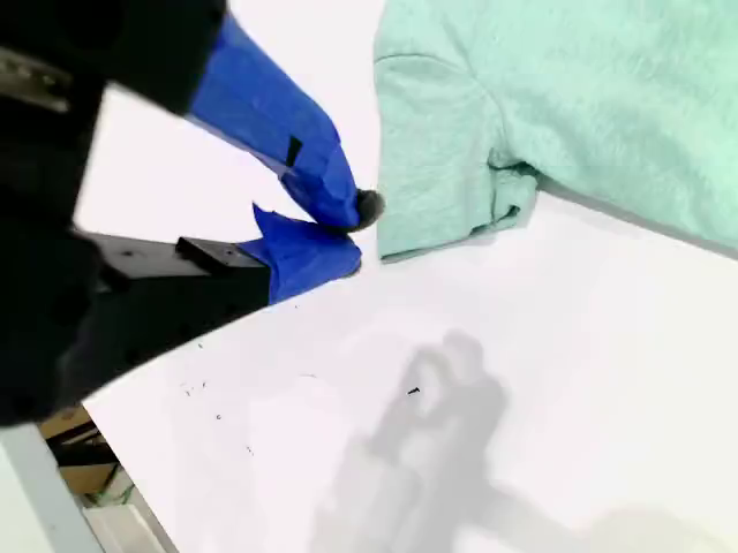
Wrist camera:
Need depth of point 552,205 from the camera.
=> 14.9 cm
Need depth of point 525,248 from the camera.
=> 15.1 cm
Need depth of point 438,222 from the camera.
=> 17.0 cm
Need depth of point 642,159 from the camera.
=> 13.1 cm
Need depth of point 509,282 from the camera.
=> 15.1 cm
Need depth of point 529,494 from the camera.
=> 13.6 cm
